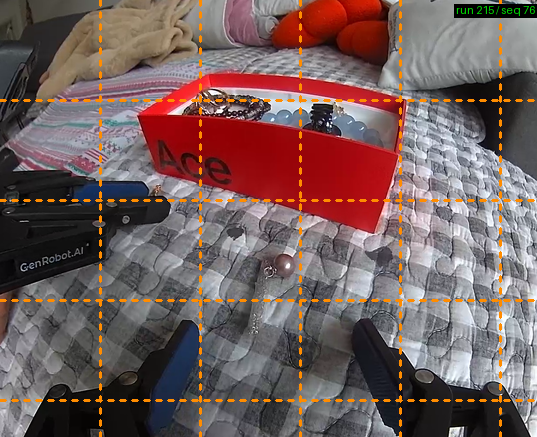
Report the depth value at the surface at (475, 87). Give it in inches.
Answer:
14.6 inches
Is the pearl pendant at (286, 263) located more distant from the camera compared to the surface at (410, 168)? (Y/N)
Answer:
N
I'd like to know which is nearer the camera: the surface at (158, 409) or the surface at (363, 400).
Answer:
the surface at (158, 409)
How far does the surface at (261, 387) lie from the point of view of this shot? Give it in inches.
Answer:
3.8 inches
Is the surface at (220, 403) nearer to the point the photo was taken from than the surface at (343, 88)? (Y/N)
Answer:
Y
